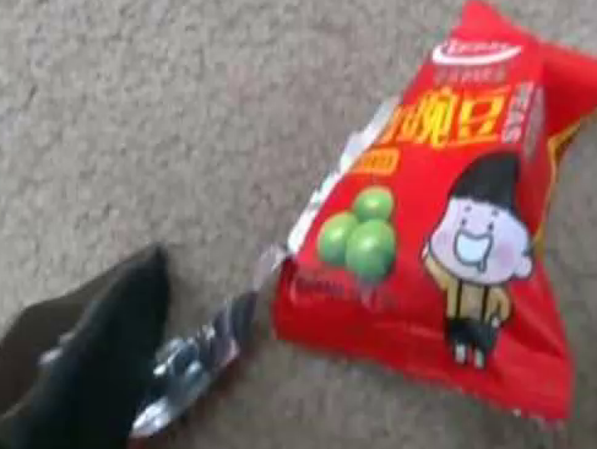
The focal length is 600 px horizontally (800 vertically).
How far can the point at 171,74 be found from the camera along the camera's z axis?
0.136 metres

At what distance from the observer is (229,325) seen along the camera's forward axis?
0.374 feet

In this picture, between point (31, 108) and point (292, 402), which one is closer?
point (292, 402)

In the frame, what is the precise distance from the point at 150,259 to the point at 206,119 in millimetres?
28

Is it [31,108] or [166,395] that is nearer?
[166,395]

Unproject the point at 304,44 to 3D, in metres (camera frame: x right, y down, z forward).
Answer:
(0.002, -0.030, 0.134)

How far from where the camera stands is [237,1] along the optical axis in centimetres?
13.9

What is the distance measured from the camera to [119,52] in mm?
139

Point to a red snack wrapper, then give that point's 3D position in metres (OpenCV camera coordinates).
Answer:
[443,234], at (0.025, 0.001, 0.101)

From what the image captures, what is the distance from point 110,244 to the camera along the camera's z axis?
4.99 inches

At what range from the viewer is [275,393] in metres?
0.114

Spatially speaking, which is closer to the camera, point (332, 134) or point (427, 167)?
point (427, 167)

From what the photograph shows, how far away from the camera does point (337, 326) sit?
10.8 centimetres

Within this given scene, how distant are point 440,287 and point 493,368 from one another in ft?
0.045

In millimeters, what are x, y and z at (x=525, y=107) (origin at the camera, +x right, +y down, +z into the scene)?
(43, -16, 108)

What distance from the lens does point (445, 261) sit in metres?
0.100

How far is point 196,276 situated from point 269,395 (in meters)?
0.024

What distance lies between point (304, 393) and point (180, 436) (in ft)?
0.081
